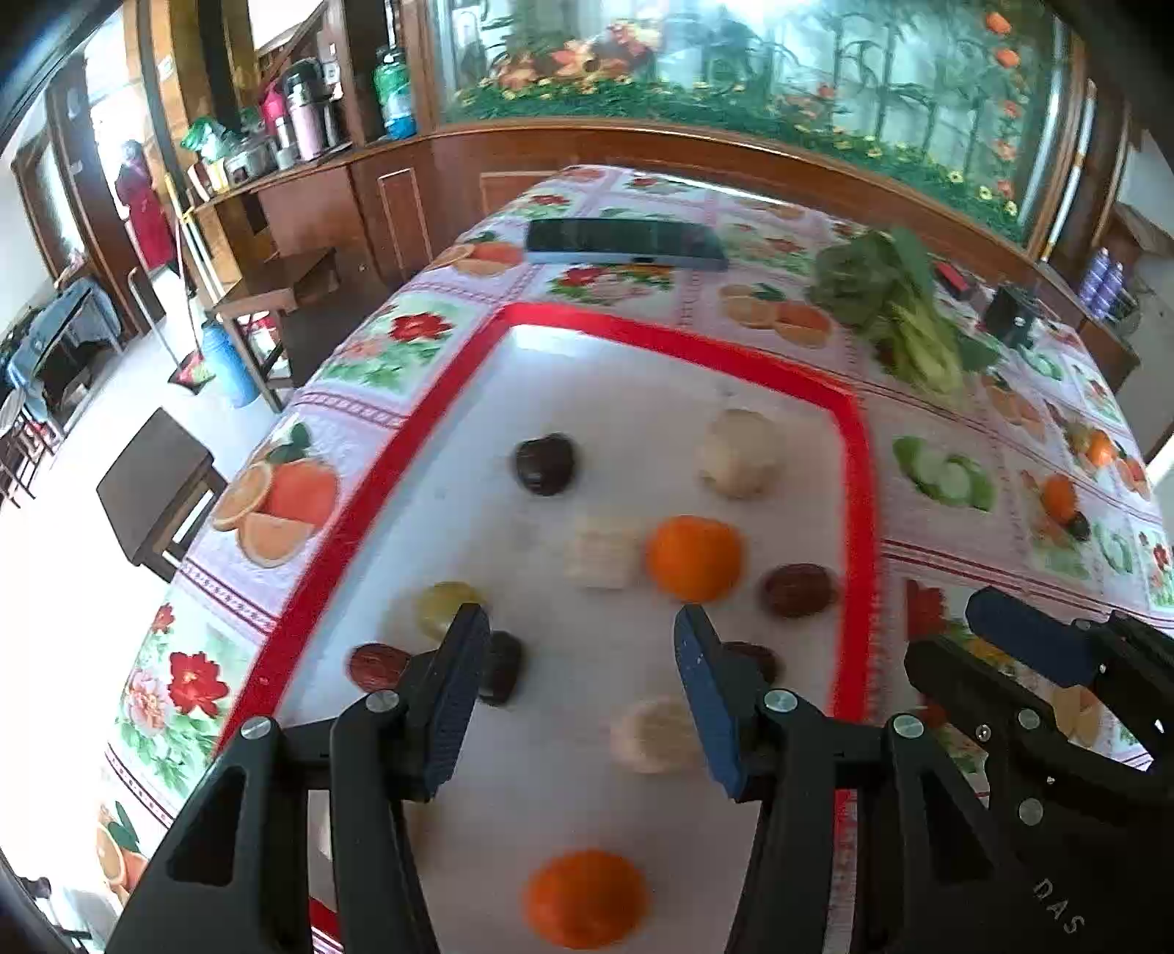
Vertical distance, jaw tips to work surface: 3.6 cm.
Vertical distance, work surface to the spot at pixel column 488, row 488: 0.0 cm.
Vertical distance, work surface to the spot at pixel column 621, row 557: 2.0 cm.
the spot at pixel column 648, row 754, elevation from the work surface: 2.7 cm.
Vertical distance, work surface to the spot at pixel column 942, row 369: 3.0 cm.
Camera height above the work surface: 16.5 cm.
